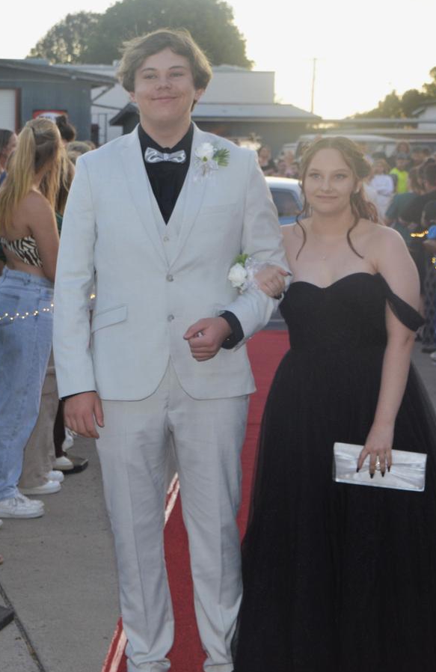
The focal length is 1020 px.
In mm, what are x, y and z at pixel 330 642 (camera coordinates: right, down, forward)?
(374, 1015, 3357)

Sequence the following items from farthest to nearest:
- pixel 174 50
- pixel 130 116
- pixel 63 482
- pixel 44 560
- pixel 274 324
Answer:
pixel 130 116, pixel 274 324, pixel 63 482, pixel 44 560, pixel 174 50

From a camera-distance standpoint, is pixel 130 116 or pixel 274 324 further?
pixel 130 116

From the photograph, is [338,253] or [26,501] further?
[26,501]

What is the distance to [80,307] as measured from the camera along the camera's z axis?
330cm

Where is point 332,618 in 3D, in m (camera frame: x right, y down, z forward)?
(0.38, 0.94, 3.39)

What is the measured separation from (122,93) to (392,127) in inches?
625

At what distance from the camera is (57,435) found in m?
6.57

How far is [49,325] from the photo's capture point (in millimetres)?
5512

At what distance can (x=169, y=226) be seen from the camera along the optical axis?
3301mm

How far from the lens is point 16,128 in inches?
1209

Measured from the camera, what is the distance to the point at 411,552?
3.41 meters

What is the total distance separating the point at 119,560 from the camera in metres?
3.53

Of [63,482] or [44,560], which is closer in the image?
[44,560]

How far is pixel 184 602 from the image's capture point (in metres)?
4.47

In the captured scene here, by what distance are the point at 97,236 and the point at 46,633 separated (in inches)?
70.2

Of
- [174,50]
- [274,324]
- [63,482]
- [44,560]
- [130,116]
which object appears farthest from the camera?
[130,116]

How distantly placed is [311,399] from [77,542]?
2180 millimetres

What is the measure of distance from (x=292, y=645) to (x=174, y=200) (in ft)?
5.00

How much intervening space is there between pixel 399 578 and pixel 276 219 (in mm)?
1275

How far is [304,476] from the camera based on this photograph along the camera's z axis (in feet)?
11.4

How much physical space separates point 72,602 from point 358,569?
1612 mm

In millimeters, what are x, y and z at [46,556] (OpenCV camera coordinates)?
(-848, 1091, 5025)
